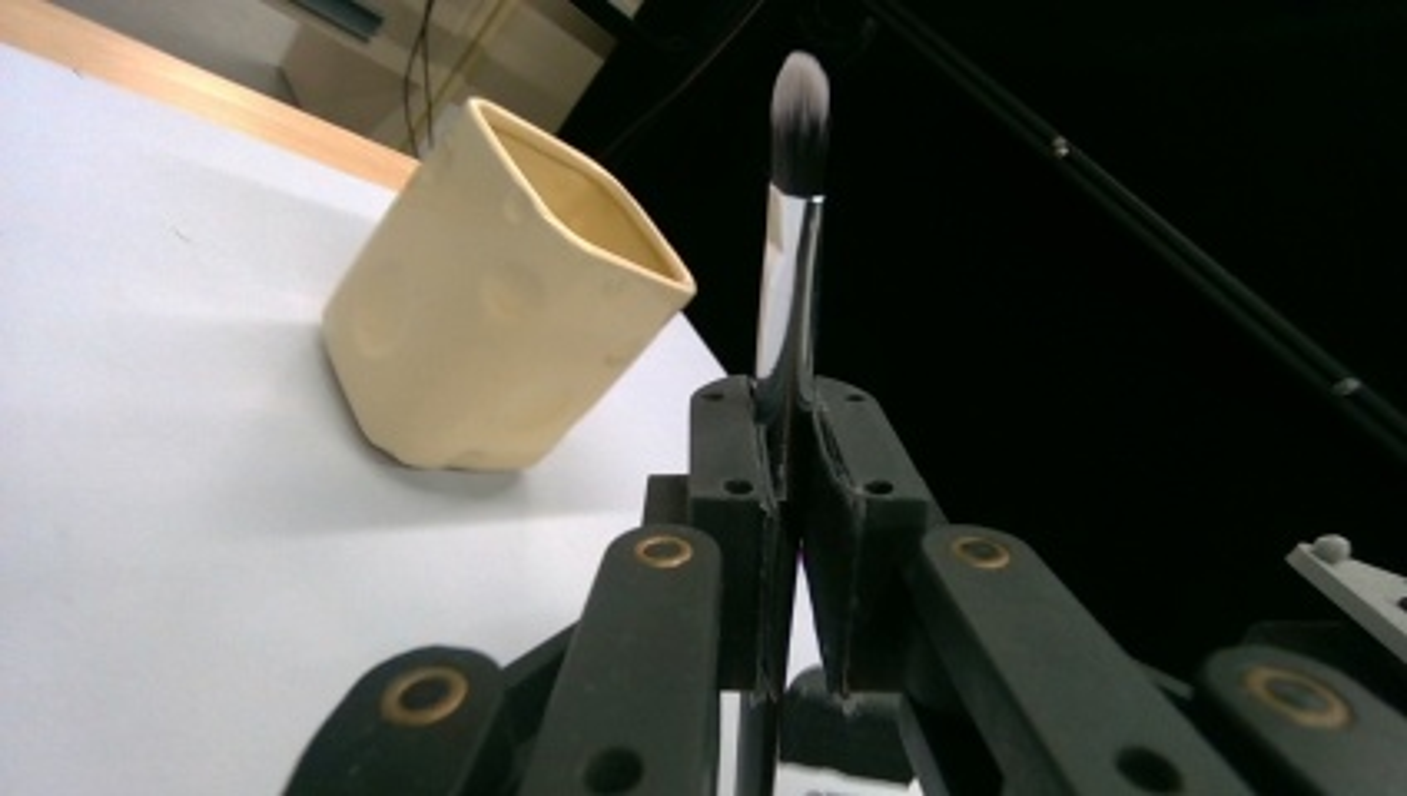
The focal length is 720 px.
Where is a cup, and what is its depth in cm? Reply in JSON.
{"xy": [496, 283], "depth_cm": 21.5}
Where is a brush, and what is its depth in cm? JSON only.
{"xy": [791, 213], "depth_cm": 8.9}
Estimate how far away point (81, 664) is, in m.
0.15
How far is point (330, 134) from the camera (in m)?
0.43
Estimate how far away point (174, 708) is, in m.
0.16
